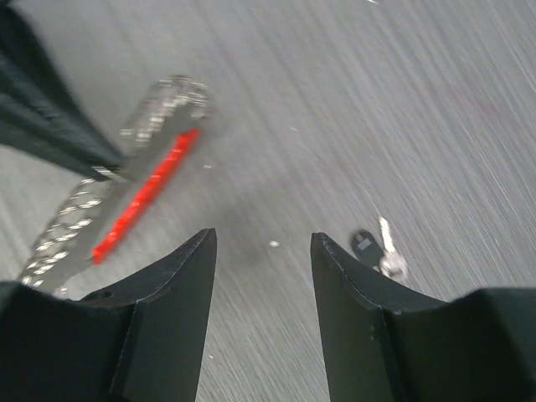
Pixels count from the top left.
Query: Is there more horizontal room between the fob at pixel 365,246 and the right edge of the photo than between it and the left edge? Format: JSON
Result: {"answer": "no"}
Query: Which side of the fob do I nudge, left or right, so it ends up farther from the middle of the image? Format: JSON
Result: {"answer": "left"}
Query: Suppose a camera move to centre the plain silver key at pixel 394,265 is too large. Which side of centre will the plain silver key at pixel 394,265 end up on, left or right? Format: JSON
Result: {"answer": "left"}
